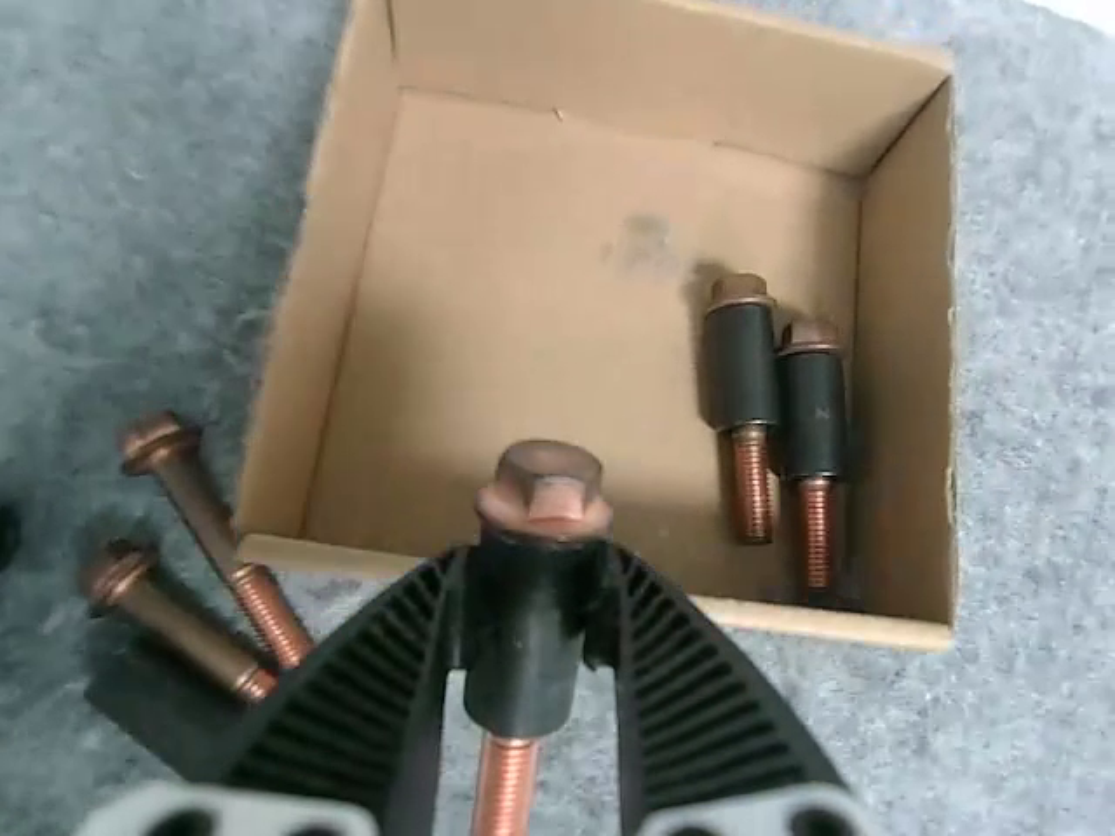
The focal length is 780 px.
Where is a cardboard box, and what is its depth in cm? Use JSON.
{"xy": [535, 169], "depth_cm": 24.9}
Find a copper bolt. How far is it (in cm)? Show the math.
Location: (161, 444)
Edges: (138, 422), (307, 632)
Apparent span = √((307 - 138)² + (632 - 422)²) = 270 px
Real span ≈ 6.8 cm
Distance from the camera = focal length · real span / apparent span = 780 · 6.8 / 270 = 19.6 cm
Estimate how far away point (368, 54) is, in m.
0.212
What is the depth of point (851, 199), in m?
0.261
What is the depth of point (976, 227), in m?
0.266
